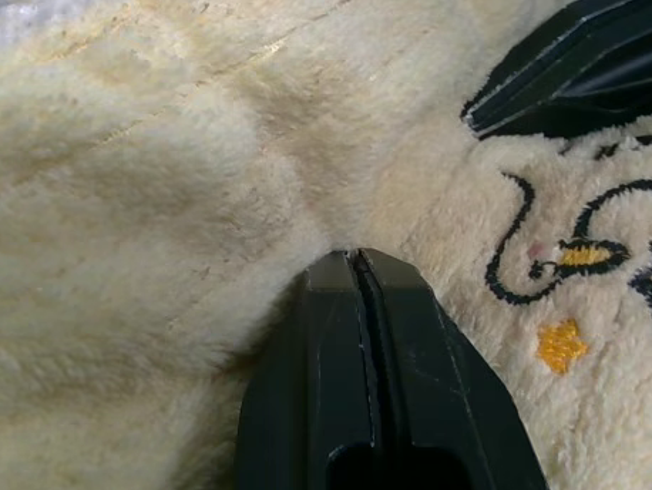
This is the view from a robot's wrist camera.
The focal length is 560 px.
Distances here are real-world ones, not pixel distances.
Between point (135, 472) and point (508, 268), the distance is 7 cm.
Measured from the camera, point (527, 2) sits behind point (508, 268) by 3 cm.
From the camera's viewpoint, the closer of point (402, 9) and point (2, 137) is point (2, 137).
Straight-line distance, point (282, 128) to point (2, 137): 4 cm.
The distance of point (17, 443) from point (527, 2) is about 13 cm.
Along the camera's viewing axis, point (17, 443) is 7 cm out.
The depth of point (282, 128) is 8 cm.
Point (135, 472) lies at roughly 8 cm from the camera.
